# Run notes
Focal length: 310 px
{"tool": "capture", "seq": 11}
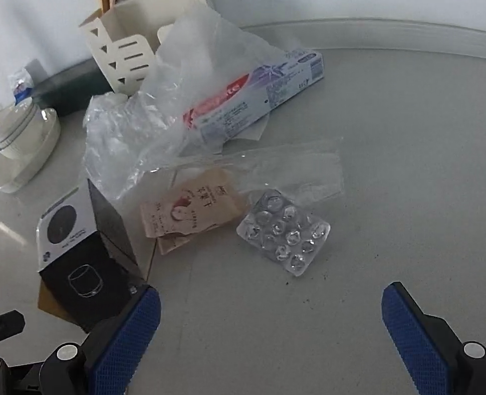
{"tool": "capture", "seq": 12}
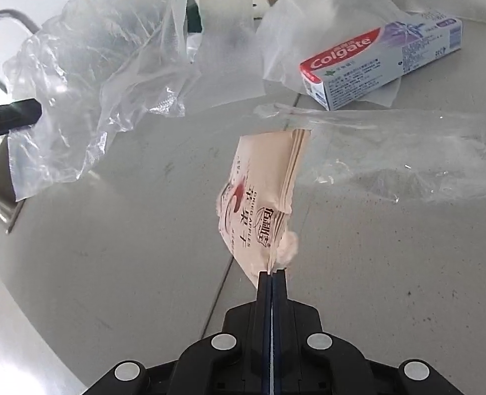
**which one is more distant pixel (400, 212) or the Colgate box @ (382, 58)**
The Colgate box @ (382, 58).

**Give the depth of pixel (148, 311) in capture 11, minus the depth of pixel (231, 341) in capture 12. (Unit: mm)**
26 millimeters.

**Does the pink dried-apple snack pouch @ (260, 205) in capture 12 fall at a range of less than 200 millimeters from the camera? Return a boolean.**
True

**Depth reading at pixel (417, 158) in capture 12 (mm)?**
Around 234 millimeters.

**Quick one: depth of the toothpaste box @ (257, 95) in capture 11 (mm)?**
Around 366 millimeters.

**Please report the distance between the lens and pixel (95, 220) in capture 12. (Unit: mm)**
Around 362 millimeters.

